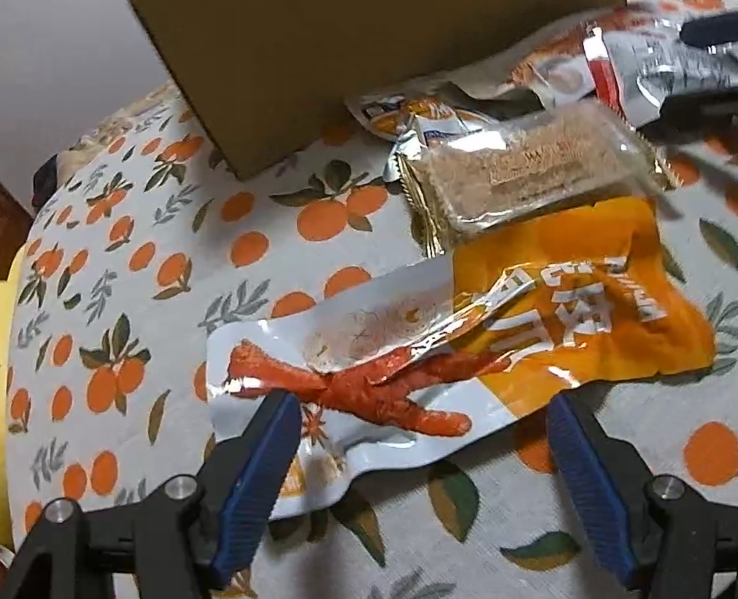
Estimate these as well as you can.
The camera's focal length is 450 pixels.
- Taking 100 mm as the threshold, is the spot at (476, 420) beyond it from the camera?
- yes
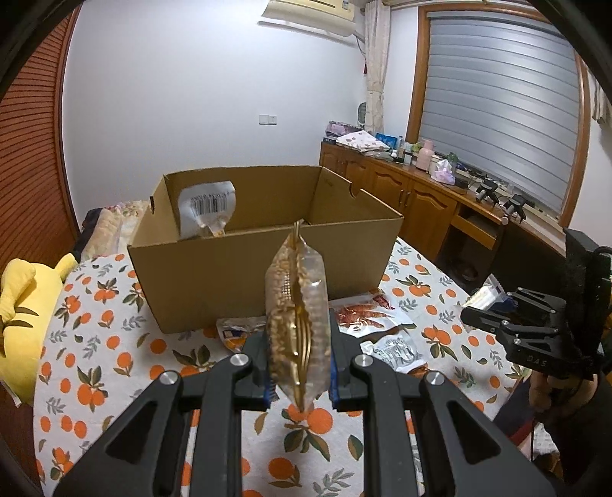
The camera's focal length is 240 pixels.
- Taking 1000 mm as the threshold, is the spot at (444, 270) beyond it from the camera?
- yes
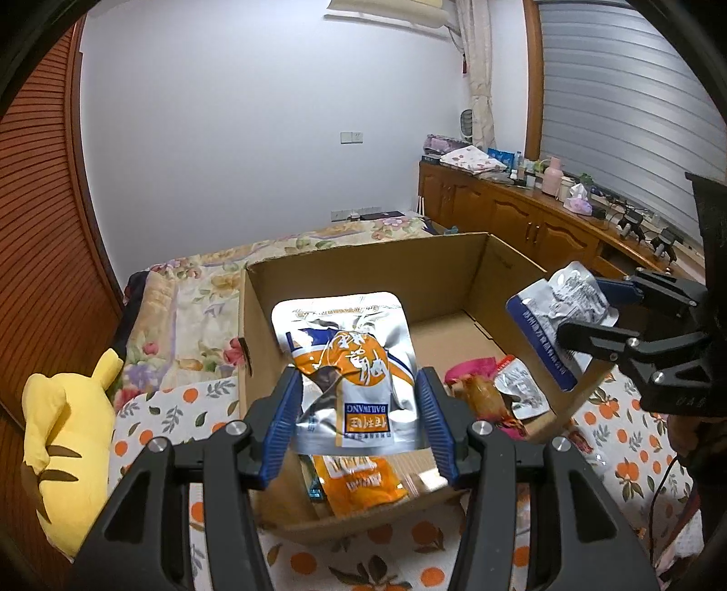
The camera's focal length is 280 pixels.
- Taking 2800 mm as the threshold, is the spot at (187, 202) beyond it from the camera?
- no
